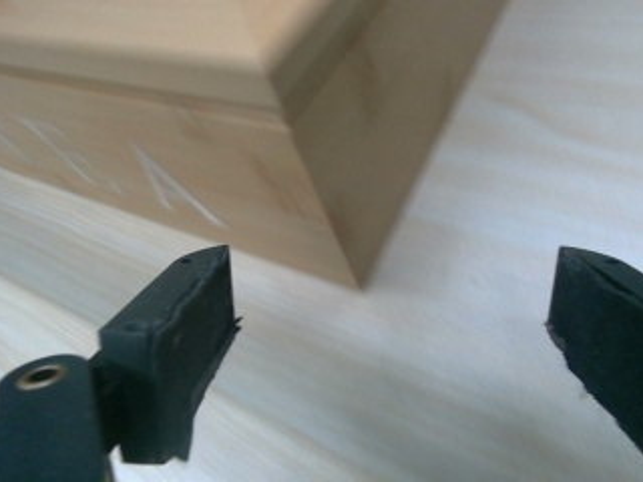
[request] how far apart the box located at column 230, row 129 and the surface at column 272, row 458
Use a full sentence.
[reply] The vector from the box located at column 230, row 129 to the surface at column 272, row 458 has a length of 9.2cm.
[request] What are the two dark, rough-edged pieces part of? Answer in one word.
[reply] Gripper
[request] In terms of depth, which comes first from the camera: the box located at column 230, row 129 or the surface at column 429, row 340? Use a full sentence.
[reply] Of the box located at column 230, row 129 and the surface at column 429, row 340, the camera is closer to the box located at column 230, row 129.
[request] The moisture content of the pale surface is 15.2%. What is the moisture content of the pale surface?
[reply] The pale surface has a moisture content of 15.2%.
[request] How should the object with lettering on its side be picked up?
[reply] Grip it firmly by its lower sides so that the top part does not come loose.
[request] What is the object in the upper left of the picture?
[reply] It is a light brown wooden box with letters marked on its side.
